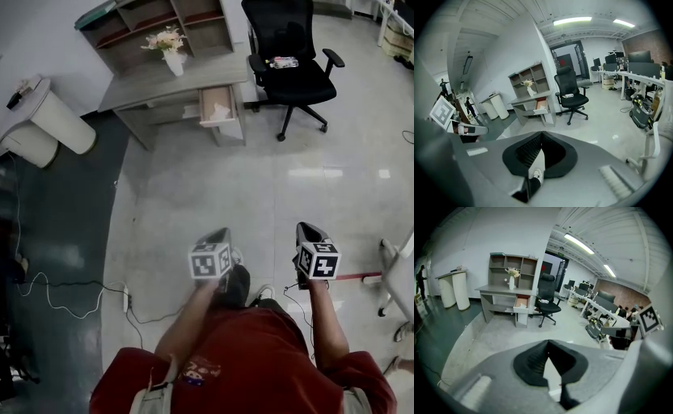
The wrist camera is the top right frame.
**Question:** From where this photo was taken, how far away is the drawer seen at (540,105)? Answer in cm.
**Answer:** 101.4 cm

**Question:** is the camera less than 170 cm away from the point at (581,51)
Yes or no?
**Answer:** No

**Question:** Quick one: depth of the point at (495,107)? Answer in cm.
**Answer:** 148.9 cm

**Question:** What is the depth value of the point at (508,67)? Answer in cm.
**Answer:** 137.6 cm

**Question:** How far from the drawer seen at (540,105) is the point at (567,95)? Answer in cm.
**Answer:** 70.5 cm

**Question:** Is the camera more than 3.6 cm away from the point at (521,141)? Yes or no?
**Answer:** Yes

